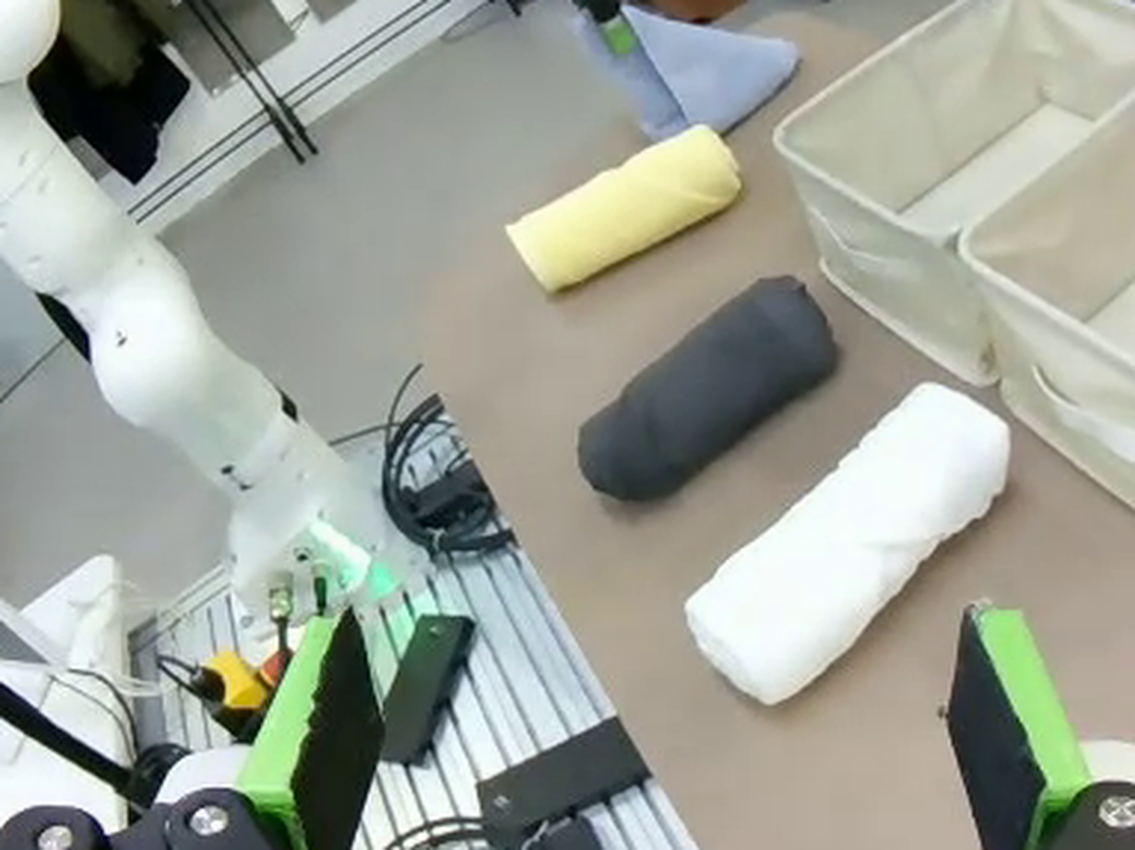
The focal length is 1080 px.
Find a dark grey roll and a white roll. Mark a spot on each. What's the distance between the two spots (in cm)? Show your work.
Dark grey roll: pixel (763, 350), depth ≈ 76.4 cm
White roll: pixel (795, 599), depth ≈ 59.4 cm
Gap in the image plane ≈ 13.9 cm
Depth gap = 76.4 - 59.4 = 17.0 cm
Straight-line distance = √(gap in the image plane² + depth gap²) = √(13.9² + 17.0²) = 22.0 cm
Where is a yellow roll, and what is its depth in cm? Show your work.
Location: (683, 179)
Edges: (525, 260), (729, 158)
Apparent size = √((729 - 525)² + (260 - 158)²) = 228 px
Real size ≈ 20.8 cm
Depth = focal length · real size / apparent size = 1080 · 20.8 / 228 = 98.5 cm
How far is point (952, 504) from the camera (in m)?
0.62
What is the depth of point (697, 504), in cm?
76.9
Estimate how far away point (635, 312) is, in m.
0.96
